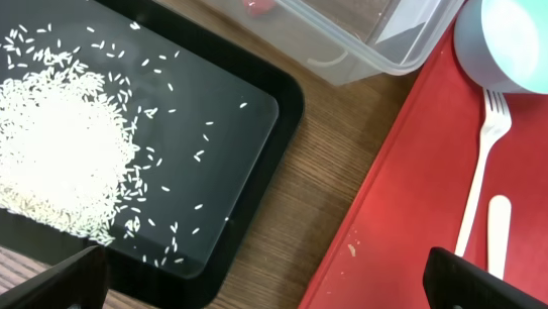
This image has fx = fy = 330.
estimated depth of the point at (206, 176):
26.4 cm.
range to the point at (231, 160):
26.8 cm.
the point at (380, 185) minus the point at (143, 267) depth:
4.4 cm.
